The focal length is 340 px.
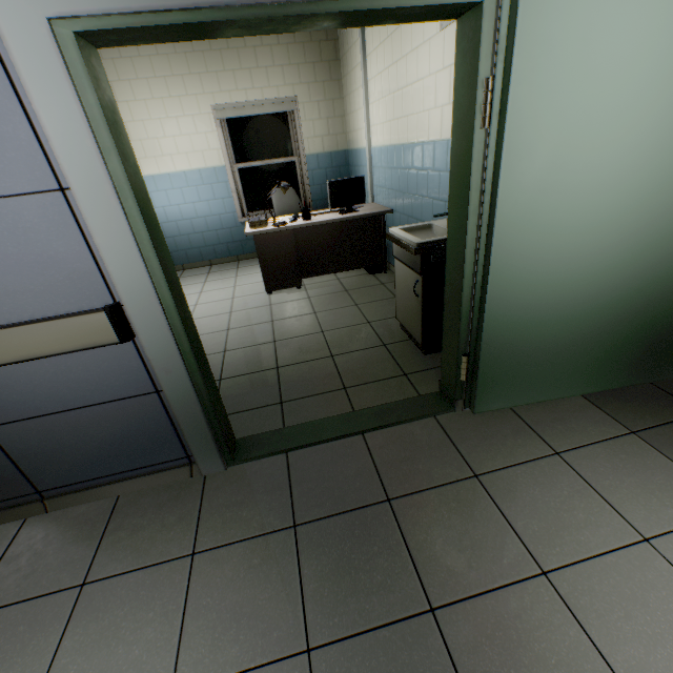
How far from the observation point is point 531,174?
5.01 feet

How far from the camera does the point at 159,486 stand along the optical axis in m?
2.02

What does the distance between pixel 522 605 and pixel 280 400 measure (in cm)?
182

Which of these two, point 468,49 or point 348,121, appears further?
point 348,121

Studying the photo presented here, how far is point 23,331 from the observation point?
1439 millimetres

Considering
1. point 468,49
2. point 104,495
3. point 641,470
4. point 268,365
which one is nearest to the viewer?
point 468,49

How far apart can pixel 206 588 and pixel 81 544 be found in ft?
2.59

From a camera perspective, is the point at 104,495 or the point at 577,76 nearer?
the point at 577,76

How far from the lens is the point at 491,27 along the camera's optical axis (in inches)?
52.6

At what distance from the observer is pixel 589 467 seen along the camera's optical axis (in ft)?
5.92

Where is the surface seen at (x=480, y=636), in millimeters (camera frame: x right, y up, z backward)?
(534, -1117, -1252)

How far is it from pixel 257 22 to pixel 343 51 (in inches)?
198

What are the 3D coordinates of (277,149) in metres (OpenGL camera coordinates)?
(-1.03, 3.25, -5.86)

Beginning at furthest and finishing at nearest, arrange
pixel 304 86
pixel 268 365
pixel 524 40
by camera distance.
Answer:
pixel 304 86, pixel 268 365, pixel 524 40

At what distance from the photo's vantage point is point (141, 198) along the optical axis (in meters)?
1.41

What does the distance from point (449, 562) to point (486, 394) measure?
101cm

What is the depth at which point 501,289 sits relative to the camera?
1.79 m

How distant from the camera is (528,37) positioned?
129 centimetres

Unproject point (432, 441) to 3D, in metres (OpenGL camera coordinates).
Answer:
(0.59, -0.65, -2.08)

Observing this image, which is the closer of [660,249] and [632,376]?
[660,249]

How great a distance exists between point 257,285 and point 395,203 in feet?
7.47

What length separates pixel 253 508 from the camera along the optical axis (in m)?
1.82
